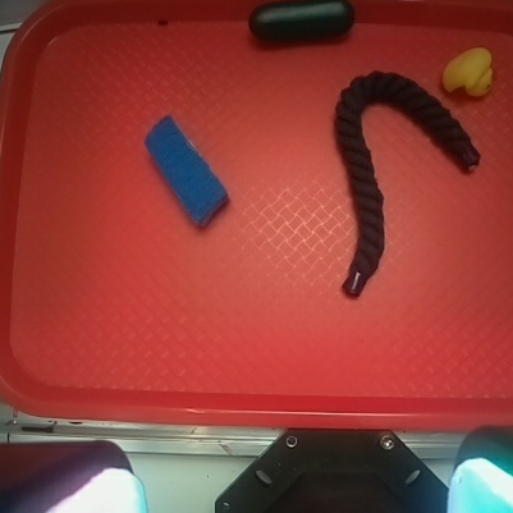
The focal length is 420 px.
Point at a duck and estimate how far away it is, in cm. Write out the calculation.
Location: (468, 72)
Endpoints: (443, 72), (493, 72)
Apparent size = 493 - 443 = 50 px
True size ≈ 3.5 cm
Distance = focal length * true size / apparent size = 420 * 3.5 / 50 = 29.4 cm
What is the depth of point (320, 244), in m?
0.286
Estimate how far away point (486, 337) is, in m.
0.282
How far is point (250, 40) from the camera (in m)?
0.297
